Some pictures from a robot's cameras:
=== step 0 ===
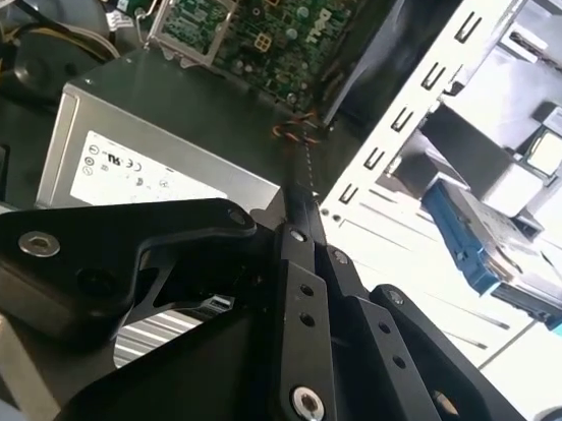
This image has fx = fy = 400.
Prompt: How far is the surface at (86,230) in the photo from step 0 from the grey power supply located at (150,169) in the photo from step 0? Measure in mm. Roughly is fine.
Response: Roughly 142 mm

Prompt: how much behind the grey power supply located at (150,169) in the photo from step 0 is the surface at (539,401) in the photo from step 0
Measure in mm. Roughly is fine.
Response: Roughly 1603 mm

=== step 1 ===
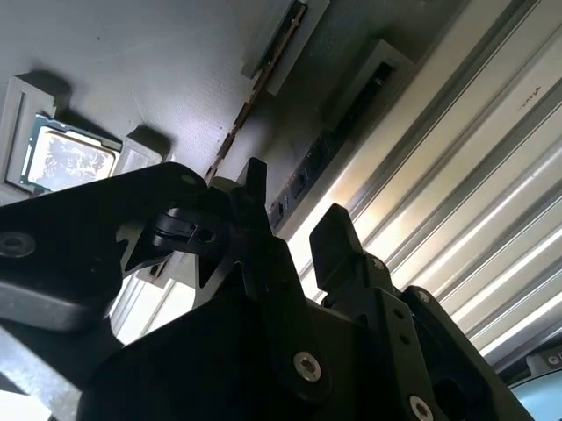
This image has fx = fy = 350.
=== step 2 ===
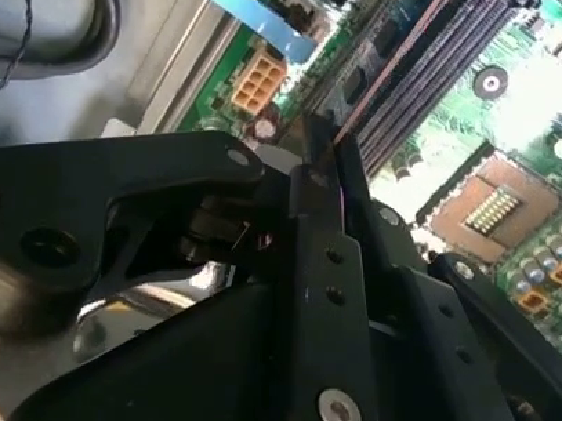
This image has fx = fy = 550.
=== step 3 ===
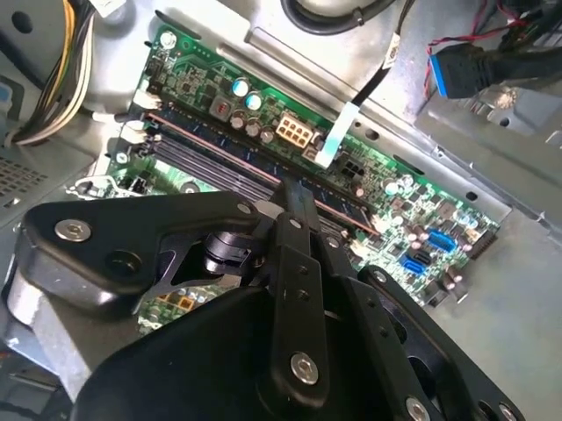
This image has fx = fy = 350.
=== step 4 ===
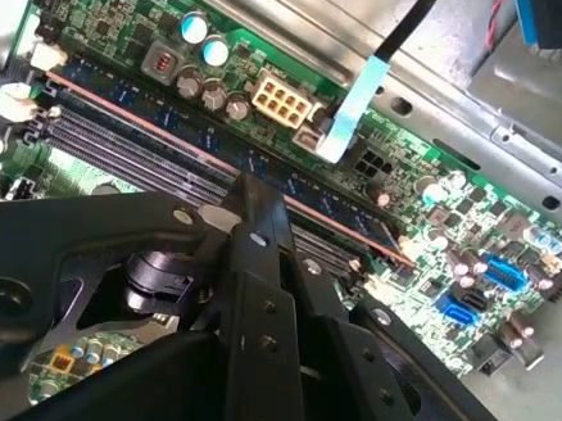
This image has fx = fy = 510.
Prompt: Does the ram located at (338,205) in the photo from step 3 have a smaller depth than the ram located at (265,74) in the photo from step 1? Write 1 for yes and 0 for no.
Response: 0

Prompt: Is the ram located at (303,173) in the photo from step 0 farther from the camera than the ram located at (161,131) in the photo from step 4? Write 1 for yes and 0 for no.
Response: 1

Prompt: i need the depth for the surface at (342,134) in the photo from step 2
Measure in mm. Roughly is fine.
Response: Roughly 152 mm

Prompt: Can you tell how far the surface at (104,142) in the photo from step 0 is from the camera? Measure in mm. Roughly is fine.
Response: Roughly 208 mm

